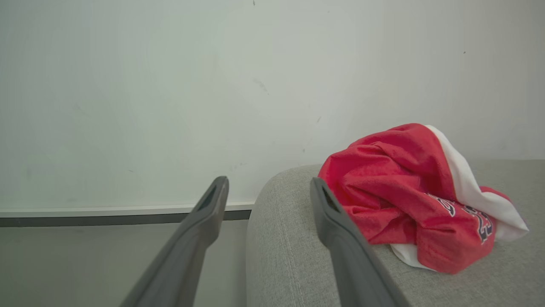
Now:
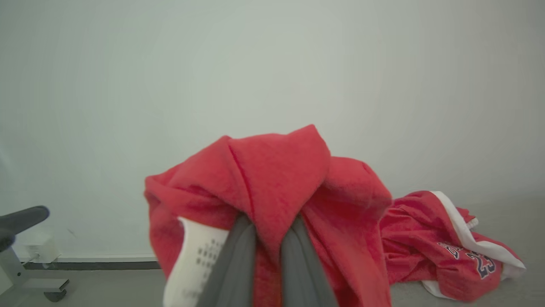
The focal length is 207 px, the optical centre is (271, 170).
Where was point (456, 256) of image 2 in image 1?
[452, 212]
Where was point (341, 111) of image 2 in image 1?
[305, 37]
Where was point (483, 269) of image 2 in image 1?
[482, 231]
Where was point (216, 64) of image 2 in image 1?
out of view
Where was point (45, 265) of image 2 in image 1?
out of view
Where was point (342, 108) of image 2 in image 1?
[307, 33]
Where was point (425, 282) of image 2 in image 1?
[395, 246]
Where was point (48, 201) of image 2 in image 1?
out of view
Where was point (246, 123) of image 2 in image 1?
[175, 32]
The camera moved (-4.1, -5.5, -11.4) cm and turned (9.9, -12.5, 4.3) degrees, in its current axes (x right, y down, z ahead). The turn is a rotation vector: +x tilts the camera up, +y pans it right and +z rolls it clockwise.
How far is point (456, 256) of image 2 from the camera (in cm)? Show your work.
Same point in image 1: (452, 212)
Lens distortion: too large to triangulate
Depth by eye ≈ 22.7 cm
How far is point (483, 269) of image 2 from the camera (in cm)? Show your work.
Same point in image 1: (482, 231)
Lens distortion: too large to triangulate
Depth by eye ≈ 21.7 cm
